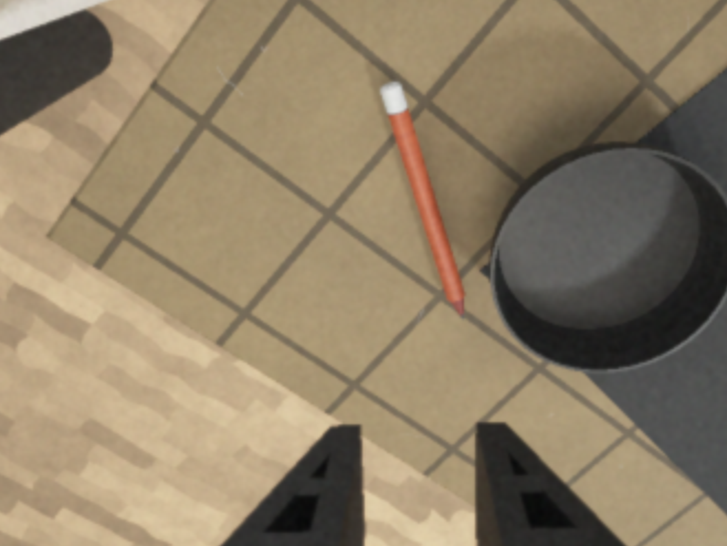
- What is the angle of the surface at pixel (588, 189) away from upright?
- 90 deg.
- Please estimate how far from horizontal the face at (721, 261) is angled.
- 81 deg.
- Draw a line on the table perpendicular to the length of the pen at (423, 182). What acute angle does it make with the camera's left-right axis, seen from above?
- 21 deg.
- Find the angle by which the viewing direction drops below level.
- 63 deg.
